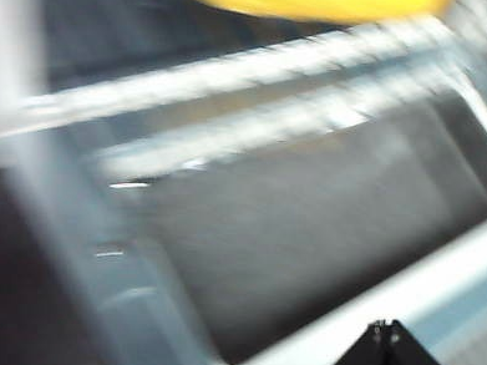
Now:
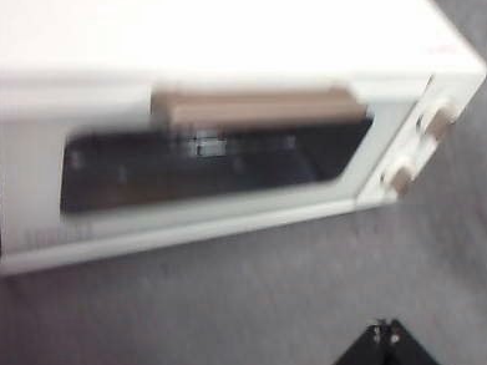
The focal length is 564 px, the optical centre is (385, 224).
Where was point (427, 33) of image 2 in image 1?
out of view
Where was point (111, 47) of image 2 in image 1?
out of view
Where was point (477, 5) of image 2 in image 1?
out of view
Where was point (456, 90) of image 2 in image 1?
out of view
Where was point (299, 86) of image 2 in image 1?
out of view
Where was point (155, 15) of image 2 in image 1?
out of view
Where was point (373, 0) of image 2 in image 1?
out of view
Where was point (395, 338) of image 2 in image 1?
on the gripper
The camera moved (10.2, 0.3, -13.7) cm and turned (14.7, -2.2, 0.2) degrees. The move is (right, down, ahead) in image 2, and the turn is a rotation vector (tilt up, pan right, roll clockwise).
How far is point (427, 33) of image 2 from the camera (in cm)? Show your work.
In image 1: out of view, so can't triangulate
Depth ≈ 46.6 cm
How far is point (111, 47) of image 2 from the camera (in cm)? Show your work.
In image 1: out of view, so can't triangulate
Depth ≈ 30.1 cm
